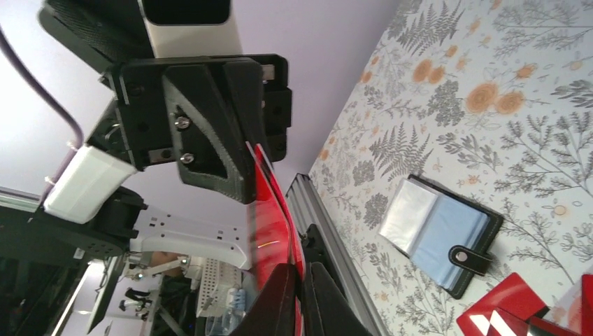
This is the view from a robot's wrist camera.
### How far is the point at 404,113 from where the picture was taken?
Roughly 0.516 m.

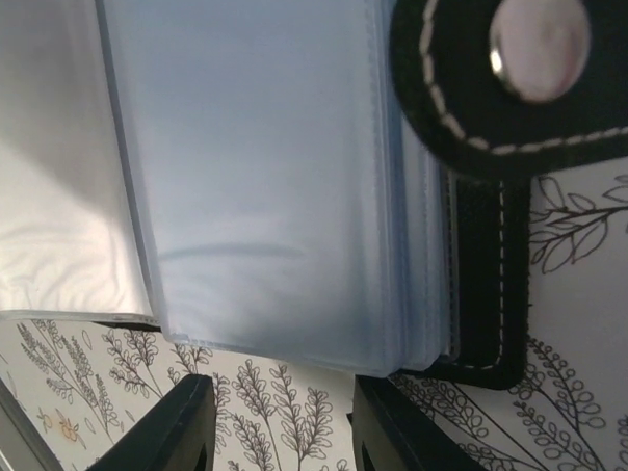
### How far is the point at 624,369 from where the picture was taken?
Roughly 0.074 m.

